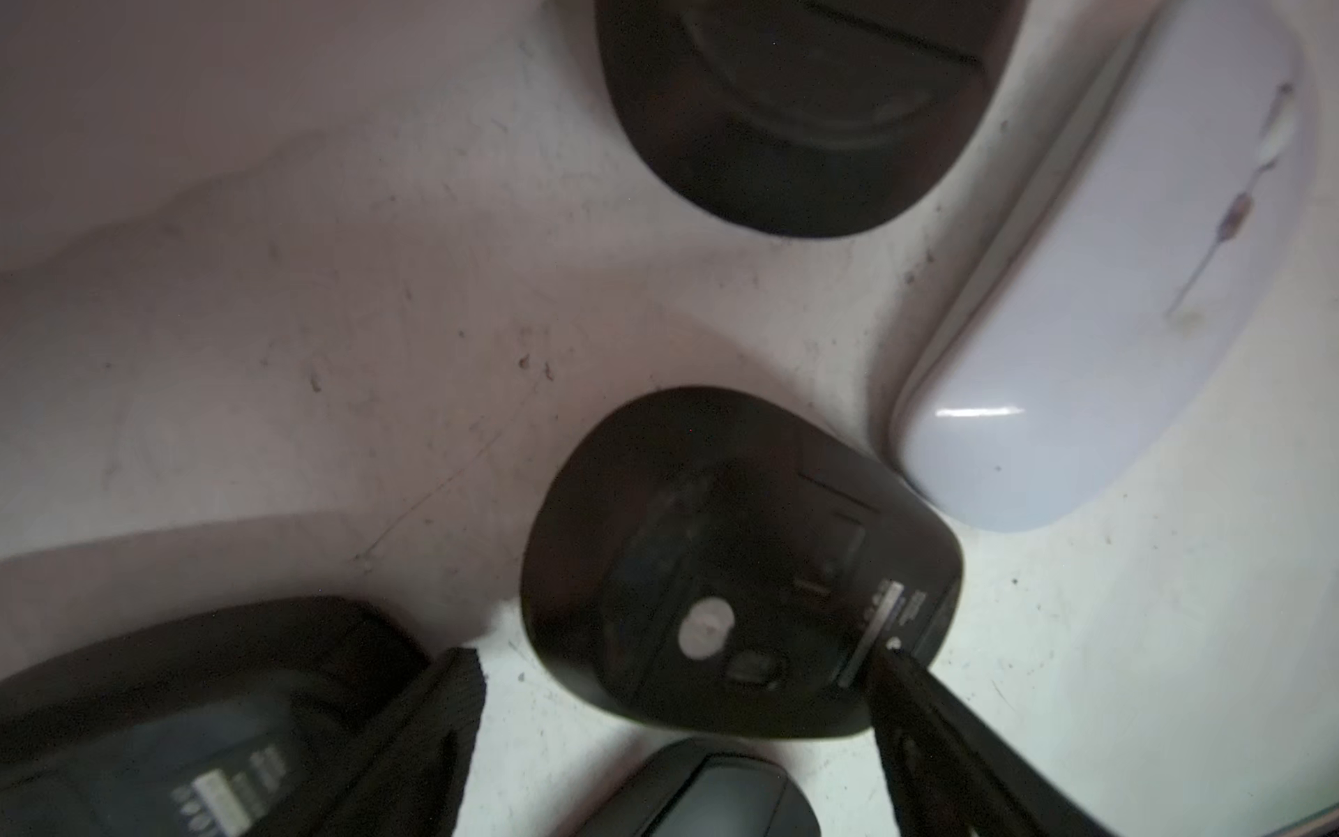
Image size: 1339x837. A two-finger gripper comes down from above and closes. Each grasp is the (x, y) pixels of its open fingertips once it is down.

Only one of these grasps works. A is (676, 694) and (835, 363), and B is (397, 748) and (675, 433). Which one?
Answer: A

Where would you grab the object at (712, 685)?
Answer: [[500, 640], [803, 325]]

